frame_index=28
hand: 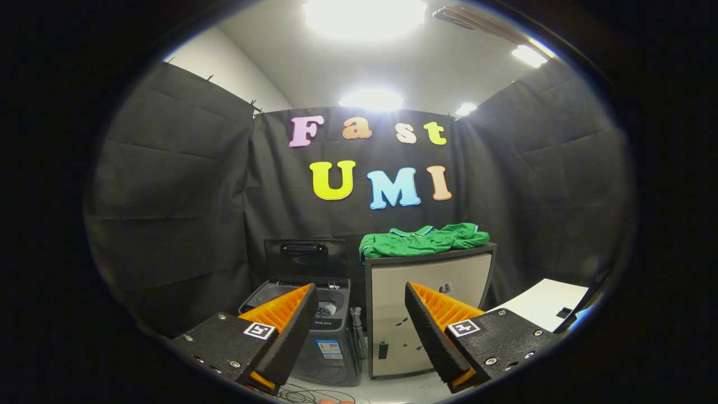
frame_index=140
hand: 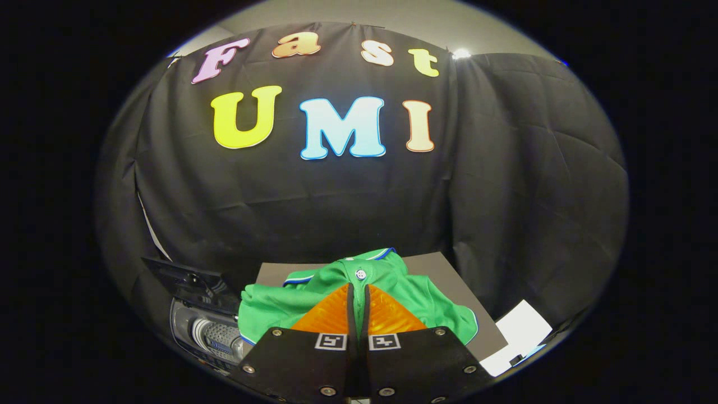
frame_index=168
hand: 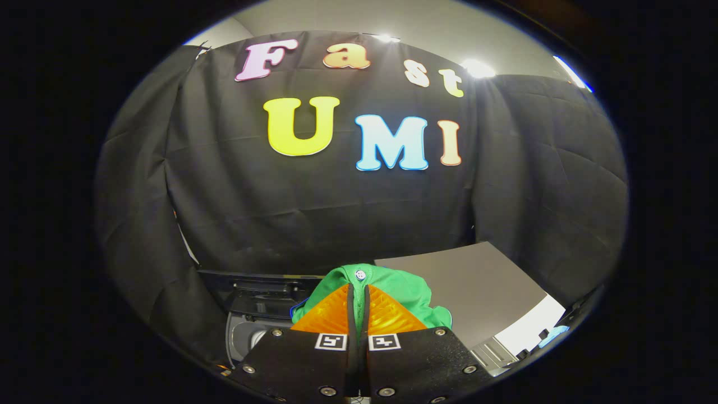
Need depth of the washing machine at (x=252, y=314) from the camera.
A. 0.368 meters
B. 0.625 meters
A
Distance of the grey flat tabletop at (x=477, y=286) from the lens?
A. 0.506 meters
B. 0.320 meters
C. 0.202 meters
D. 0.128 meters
B
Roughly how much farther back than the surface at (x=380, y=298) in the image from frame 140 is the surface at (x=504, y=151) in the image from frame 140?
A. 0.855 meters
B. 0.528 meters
B
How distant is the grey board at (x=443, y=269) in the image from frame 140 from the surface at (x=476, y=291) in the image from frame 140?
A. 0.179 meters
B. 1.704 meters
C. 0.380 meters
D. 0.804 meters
D
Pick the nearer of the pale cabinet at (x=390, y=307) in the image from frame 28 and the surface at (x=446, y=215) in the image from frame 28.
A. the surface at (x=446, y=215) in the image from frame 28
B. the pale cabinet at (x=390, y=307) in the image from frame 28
B
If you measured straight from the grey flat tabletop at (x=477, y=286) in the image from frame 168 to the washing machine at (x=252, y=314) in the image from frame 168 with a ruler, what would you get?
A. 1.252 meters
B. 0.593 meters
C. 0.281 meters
B
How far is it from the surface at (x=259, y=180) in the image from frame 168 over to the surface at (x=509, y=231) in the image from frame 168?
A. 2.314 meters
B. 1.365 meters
B
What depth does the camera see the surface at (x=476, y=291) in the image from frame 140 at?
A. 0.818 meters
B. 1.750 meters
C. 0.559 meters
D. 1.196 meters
A
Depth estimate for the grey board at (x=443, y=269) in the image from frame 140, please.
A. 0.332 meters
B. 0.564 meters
A
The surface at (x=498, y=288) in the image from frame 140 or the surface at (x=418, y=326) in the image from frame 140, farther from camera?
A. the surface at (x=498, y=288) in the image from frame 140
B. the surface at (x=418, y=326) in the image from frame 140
A
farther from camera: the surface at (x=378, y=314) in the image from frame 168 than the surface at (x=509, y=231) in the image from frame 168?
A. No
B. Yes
A
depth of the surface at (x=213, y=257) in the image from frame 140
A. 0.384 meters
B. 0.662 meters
B
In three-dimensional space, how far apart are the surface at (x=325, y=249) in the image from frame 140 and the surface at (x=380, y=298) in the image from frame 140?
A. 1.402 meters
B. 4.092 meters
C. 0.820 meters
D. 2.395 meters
C
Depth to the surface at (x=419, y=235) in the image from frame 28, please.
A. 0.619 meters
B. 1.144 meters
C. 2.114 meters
A
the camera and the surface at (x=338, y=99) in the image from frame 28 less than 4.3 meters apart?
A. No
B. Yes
B
